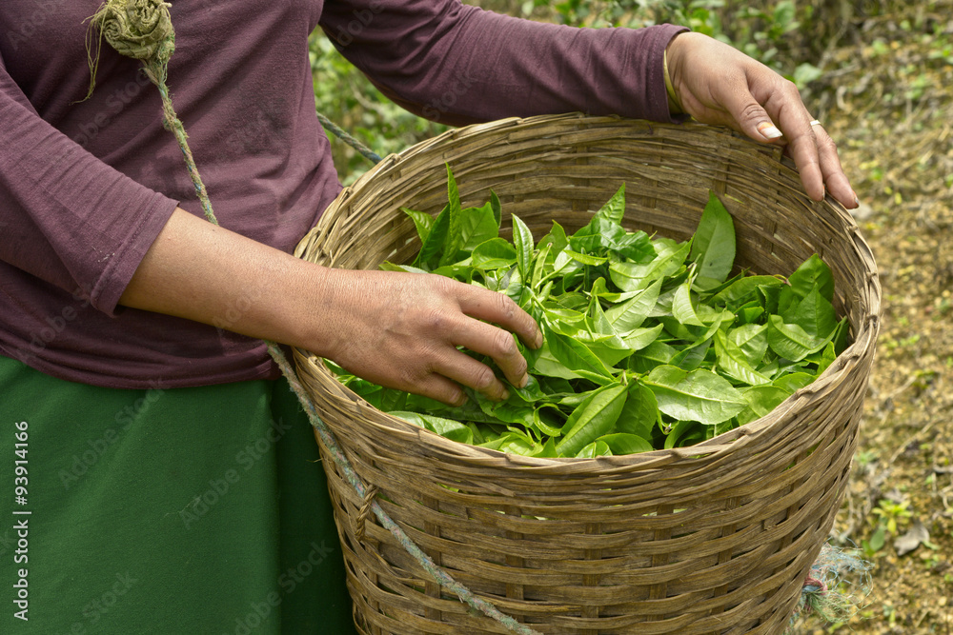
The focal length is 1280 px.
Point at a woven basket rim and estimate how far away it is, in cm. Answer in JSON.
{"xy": [618, 460], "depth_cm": 93.1}
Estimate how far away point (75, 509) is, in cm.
111.8
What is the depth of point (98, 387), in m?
1.117
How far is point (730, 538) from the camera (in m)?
0.992
